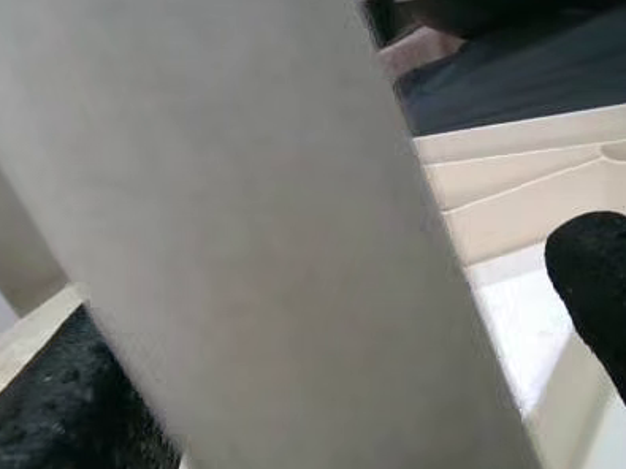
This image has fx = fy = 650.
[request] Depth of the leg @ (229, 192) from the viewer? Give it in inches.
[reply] Roughly 2.4 inches.
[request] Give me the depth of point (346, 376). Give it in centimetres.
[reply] It's roughly 6.2 centimetres from the lens.
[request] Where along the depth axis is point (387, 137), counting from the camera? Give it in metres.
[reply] It's 0.061 metres away.
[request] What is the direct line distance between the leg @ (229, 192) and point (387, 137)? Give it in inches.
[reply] Close to 0.6 inches.
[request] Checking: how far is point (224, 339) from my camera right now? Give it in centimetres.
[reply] Point (224, 339) sits about 6.3 centimetres away.
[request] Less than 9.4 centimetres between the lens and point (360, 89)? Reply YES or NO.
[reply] YES
